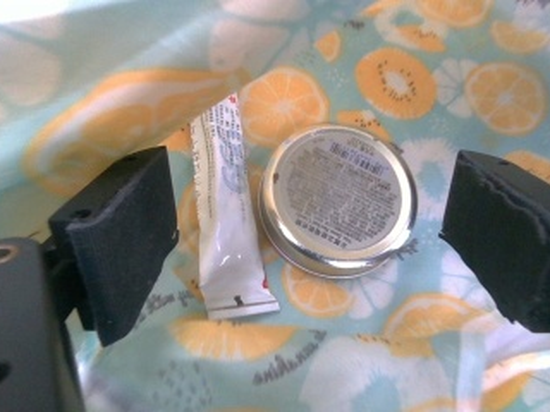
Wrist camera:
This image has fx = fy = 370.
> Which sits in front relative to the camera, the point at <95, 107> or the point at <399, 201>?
The point at <95, 107>
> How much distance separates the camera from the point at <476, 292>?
0.173 metres
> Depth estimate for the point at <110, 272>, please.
0.075 metres
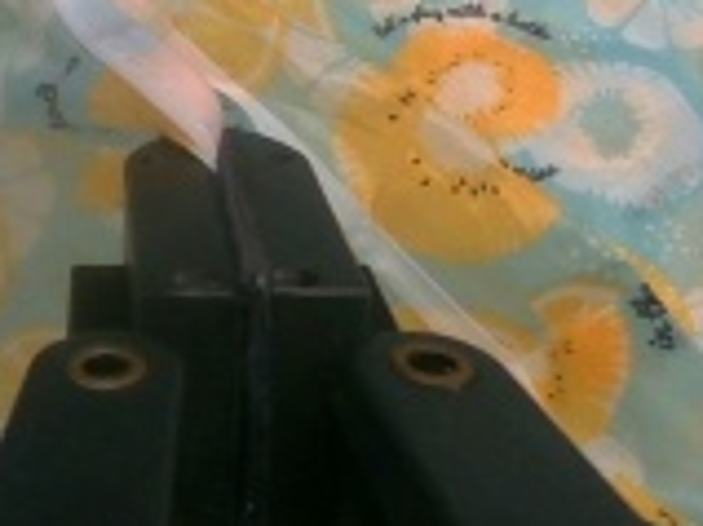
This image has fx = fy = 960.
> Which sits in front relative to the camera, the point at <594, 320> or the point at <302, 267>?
The point at <302, 267>
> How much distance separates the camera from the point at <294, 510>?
0.086 metres
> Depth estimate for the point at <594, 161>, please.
0.265 metres
